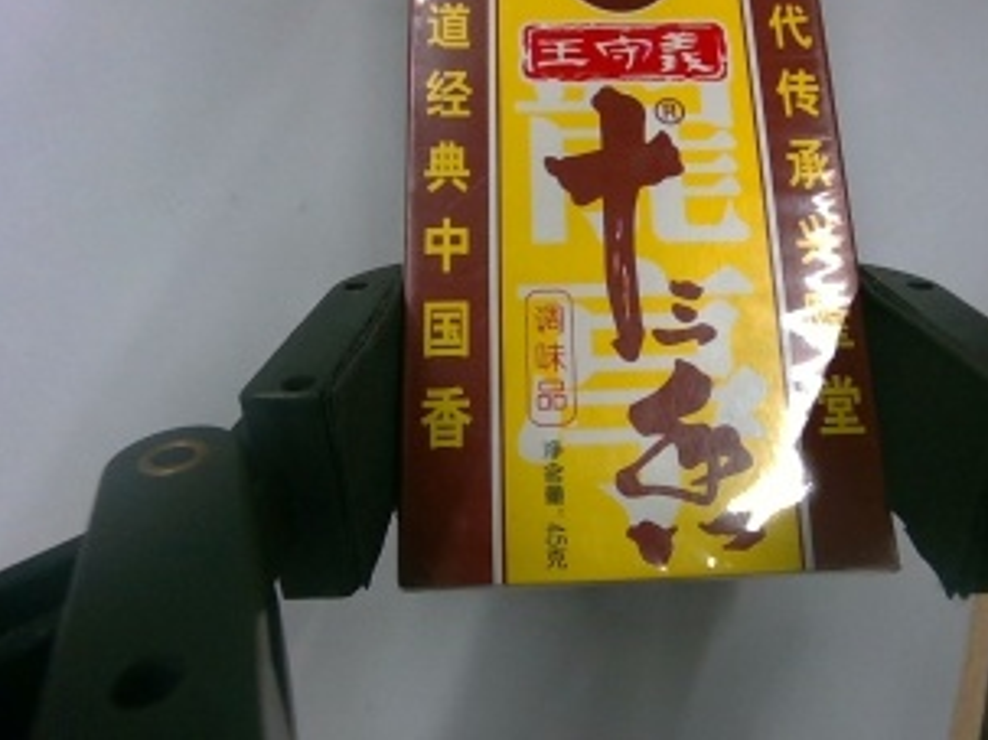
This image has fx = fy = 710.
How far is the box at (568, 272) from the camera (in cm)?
8.6
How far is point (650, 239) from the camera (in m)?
0.09
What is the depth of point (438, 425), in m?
0.08
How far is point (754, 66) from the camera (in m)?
0.10
